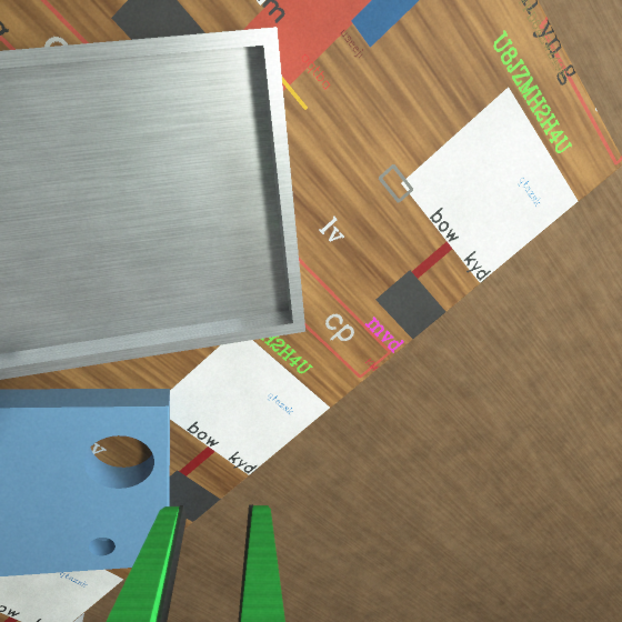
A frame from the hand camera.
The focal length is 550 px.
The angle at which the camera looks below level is 62°.
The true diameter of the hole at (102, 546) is 15 mm.
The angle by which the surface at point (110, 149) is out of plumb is 90°.
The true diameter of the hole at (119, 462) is 37 mm.
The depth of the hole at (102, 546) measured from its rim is 11 mm.
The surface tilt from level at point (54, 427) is 0°.
